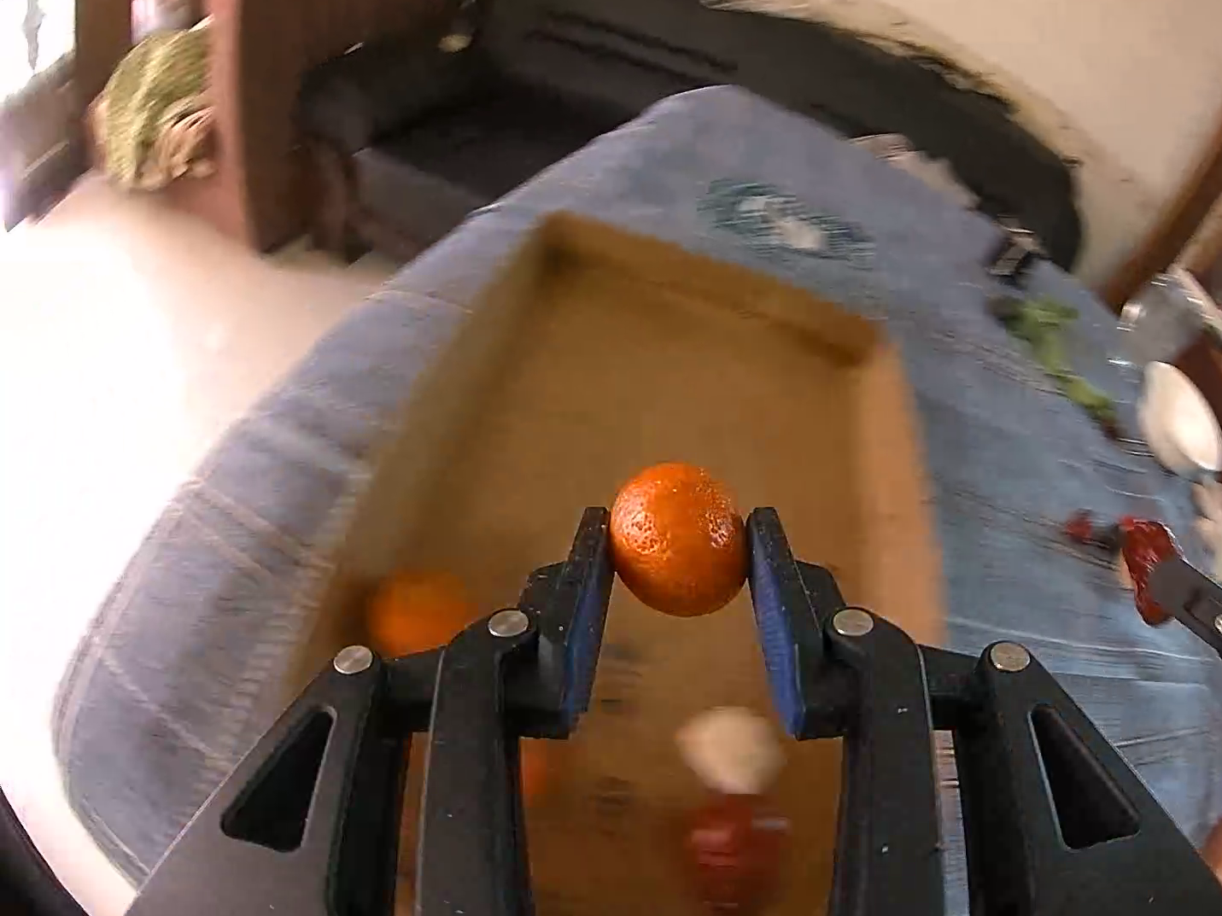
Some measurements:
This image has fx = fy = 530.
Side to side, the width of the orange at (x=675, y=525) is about 2.9 cm.
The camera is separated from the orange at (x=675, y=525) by 10.6 cm.
